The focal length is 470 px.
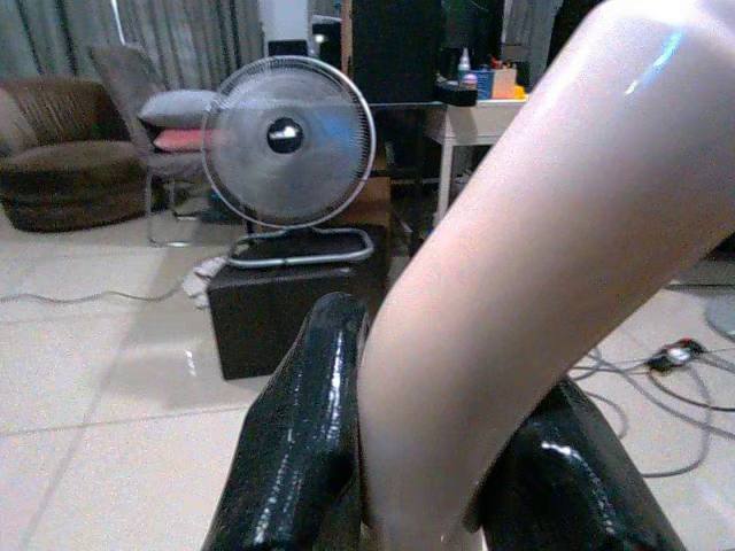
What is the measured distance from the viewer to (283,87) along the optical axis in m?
1.113

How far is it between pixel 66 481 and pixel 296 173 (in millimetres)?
826

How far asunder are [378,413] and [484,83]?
1.475 m

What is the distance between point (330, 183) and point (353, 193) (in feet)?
0.201

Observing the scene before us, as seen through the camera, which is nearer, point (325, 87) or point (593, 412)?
point (593, 412)

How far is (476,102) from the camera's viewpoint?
4.122 feet

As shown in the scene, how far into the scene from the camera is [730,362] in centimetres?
125.7

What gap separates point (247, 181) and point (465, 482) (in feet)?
3.706

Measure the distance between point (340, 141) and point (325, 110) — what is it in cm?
8.1

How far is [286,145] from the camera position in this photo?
3.620 feet

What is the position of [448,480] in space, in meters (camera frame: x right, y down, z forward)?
(0.011, 0.028, 0.061)

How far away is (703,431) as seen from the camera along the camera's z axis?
1.048 m

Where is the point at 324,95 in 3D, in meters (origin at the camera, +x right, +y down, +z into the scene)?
(-0.101, -0.418, 1.117)

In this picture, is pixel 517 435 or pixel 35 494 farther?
pixel 35 494

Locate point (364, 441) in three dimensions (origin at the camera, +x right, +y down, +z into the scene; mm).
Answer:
(0, 24, 64)

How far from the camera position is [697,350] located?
4.144 ft

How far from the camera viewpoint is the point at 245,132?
1.111 m

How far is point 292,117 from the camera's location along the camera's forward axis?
1.100 metres

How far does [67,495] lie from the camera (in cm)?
93.8

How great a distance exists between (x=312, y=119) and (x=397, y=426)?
1127 mm
